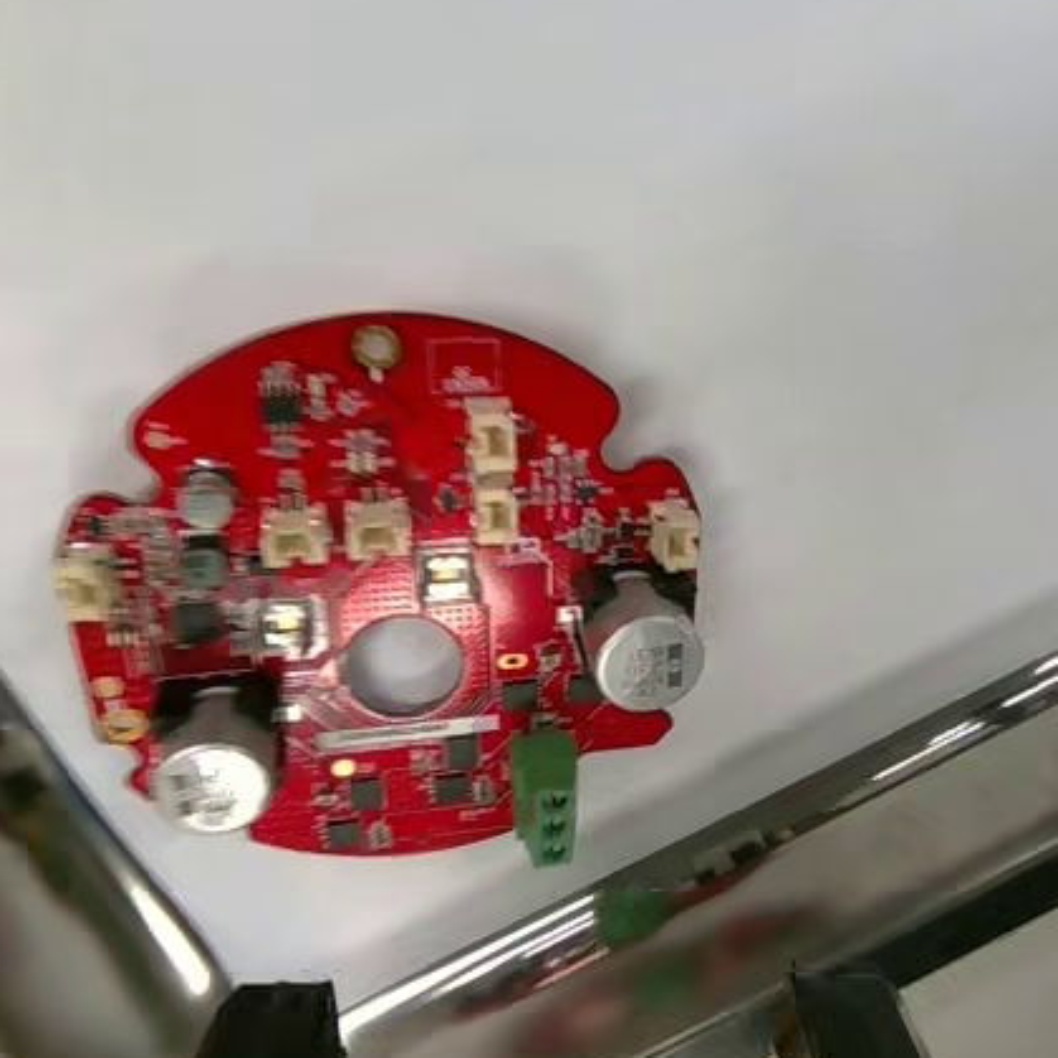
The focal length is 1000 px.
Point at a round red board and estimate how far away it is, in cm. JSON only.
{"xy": [380, 592], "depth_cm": 14.5}
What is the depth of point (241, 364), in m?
0.128
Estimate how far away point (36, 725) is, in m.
0.151
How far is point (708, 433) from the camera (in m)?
0.158
